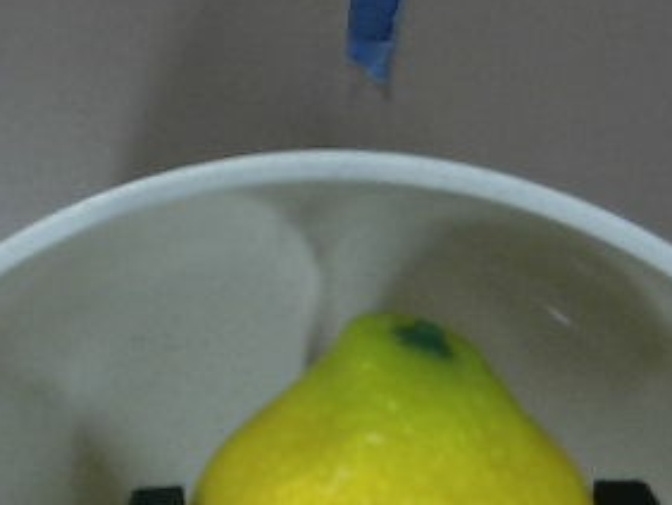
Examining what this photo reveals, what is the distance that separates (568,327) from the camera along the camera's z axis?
0.677 feet

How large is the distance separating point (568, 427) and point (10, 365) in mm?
101

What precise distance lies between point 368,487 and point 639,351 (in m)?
0.087

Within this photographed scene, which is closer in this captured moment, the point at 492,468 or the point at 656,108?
the point at 492,468

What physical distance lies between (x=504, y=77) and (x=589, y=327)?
4.9 centimetres

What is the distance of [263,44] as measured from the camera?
0.195 m

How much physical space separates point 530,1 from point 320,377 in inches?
3.13

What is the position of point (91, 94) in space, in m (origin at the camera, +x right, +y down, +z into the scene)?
(-0.045, -0.029, 0.199)

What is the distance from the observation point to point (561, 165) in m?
0.199

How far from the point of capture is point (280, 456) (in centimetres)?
14.5

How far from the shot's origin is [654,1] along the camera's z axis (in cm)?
19.0

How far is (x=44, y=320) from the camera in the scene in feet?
0.632

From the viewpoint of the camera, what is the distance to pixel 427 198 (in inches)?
7.92

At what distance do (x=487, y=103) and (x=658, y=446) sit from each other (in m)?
0.072

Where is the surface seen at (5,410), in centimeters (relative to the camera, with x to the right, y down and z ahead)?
(-5.6, 2.7, 19.0)

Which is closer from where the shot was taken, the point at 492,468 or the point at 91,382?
the point at 492,468

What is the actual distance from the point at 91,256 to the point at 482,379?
0.075m

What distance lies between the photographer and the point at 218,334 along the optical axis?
209mm

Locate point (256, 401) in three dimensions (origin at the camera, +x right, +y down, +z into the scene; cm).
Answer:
(-1.5, 2.8, 21.1)

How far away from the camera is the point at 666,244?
0.644ft
